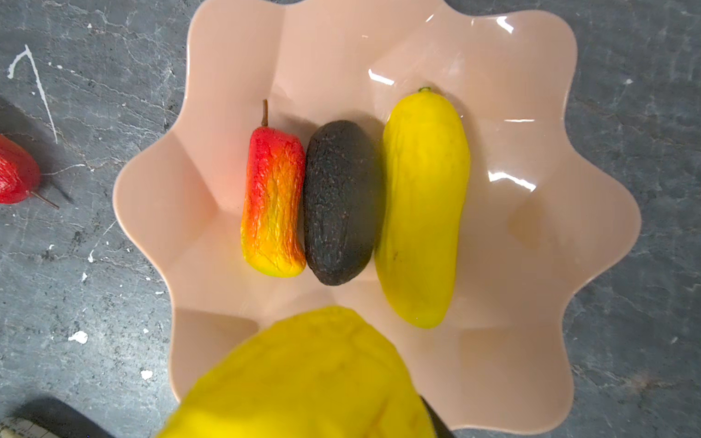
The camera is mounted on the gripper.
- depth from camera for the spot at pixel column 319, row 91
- approx. 195mm
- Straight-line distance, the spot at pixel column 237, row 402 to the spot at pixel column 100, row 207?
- approx. 210mm
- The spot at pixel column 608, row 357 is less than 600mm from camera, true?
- yes
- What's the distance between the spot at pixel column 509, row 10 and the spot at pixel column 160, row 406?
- approx. 367mm
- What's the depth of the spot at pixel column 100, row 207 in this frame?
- approx. 199mm
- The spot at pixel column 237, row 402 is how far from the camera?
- approx. 60mm
